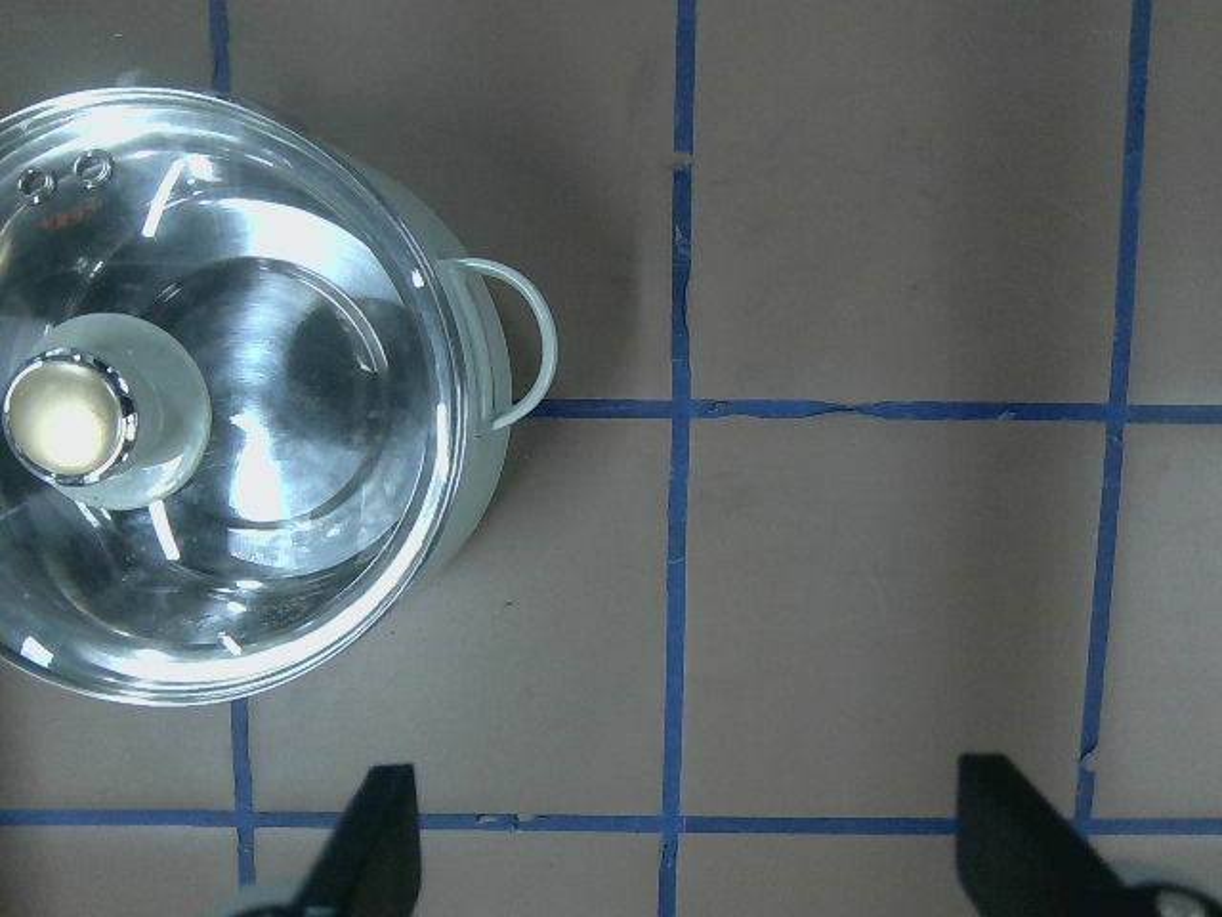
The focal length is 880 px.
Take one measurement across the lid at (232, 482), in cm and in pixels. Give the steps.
True size ≈ 23.4 cm
Edges: (232, 102), (232, 696)
Size in the image = 696 - 102 = 594 px
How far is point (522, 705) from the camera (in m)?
0.495
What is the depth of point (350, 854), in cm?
11.5
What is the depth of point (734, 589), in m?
0.487
